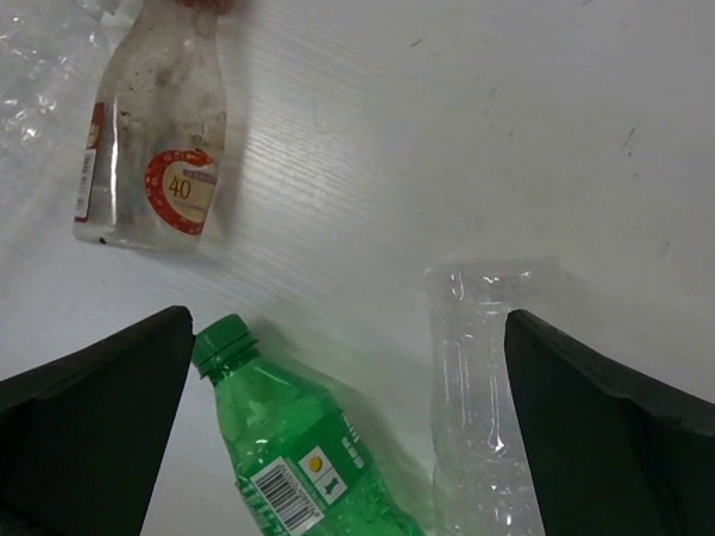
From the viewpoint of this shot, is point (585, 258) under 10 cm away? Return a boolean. False
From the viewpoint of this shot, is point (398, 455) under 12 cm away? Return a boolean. False
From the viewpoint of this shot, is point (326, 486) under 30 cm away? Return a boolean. True
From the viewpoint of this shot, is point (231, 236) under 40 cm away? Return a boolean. True
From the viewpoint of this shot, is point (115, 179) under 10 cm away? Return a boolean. False
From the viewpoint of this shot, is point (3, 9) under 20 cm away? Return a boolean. False
